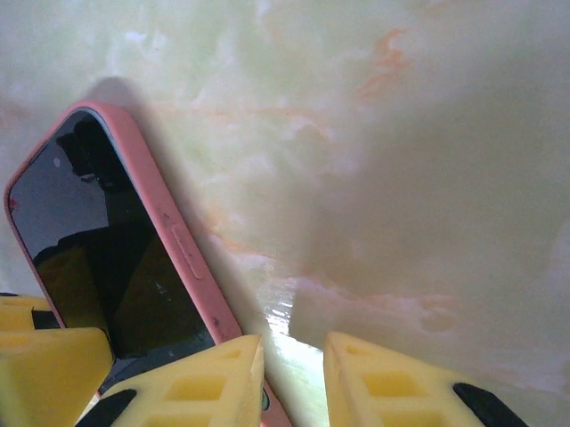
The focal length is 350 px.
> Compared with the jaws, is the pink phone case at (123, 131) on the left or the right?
left
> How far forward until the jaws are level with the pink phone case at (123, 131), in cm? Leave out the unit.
3.4
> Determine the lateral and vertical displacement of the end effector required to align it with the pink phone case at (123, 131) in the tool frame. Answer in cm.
left by 5.1, up by 5.1
